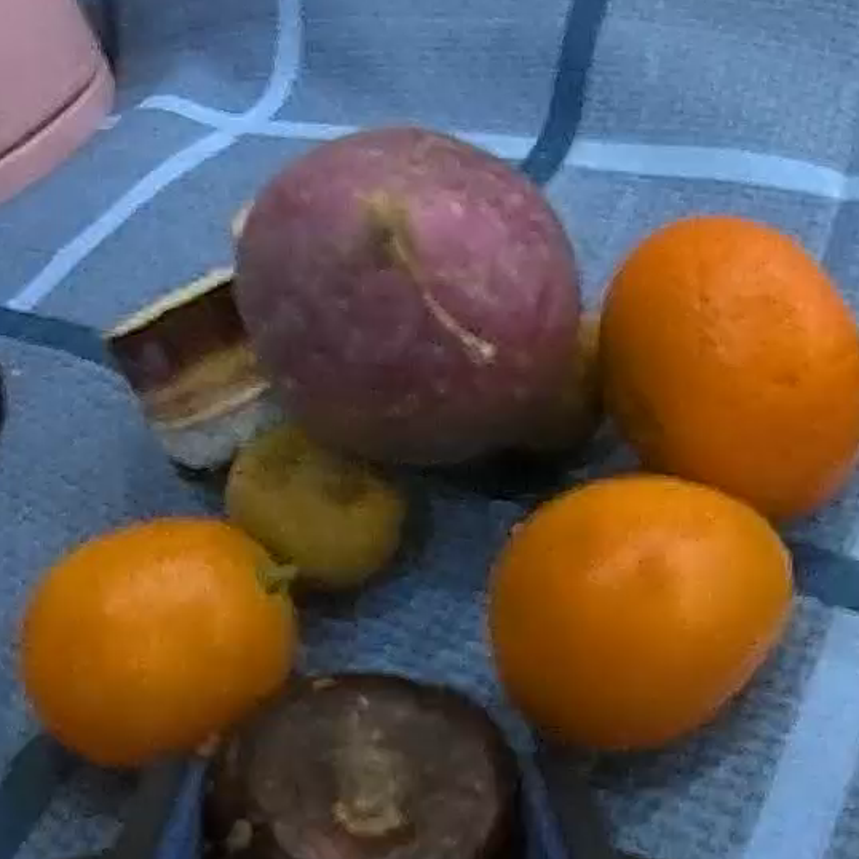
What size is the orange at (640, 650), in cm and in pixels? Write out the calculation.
Physical size: about 3.4 cm
Edge pixels: (640, 475), (640, 748)
Size in pixels = 748 - 475 = 273 px
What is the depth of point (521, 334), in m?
0.12
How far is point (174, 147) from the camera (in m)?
0.28
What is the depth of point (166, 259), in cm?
23.7
